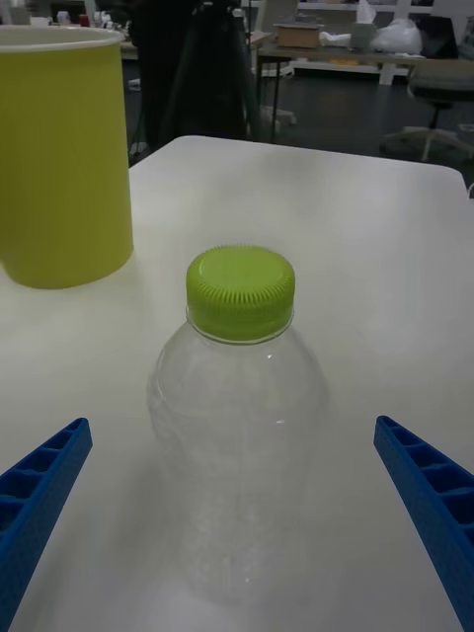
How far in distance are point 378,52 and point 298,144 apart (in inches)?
42.46

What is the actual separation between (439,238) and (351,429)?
0.37m

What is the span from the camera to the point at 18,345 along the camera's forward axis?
372mm

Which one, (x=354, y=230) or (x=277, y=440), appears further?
(x=354, y=230)

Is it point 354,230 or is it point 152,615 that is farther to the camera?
point 354,230

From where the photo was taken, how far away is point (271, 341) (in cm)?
11.1

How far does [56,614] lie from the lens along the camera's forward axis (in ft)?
0.70

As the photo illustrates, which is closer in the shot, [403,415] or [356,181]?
[403,415]

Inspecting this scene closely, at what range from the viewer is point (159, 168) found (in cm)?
74.0

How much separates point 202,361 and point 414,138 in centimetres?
378.9

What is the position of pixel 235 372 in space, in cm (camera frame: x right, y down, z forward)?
(0.0, 1.6, 11.1)

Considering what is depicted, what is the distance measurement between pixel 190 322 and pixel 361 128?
13.796 ft

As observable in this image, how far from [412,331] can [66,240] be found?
0.37 metres

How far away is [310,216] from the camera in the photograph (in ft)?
1.94

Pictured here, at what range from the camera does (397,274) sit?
18.68 inches

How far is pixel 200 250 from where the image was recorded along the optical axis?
1.678 feet

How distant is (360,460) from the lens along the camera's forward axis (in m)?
0.29

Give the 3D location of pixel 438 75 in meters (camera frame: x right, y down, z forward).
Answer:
(1.352, -1.612, 2.555)

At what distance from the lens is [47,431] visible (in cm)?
30.1

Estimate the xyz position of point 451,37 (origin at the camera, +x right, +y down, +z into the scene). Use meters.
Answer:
(1.212, -1.576, 2.159)

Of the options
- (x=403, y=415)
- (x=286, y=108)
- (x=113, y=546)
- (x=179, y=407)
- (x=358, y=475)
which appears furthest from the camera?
(x=286, y=108)

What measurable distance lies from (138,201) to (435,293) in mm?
453

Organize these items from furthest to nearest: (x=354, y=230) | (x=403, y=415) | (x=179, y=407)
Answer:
(x=354, y=230)
(x=403, y=415)
(x=179, y=407)
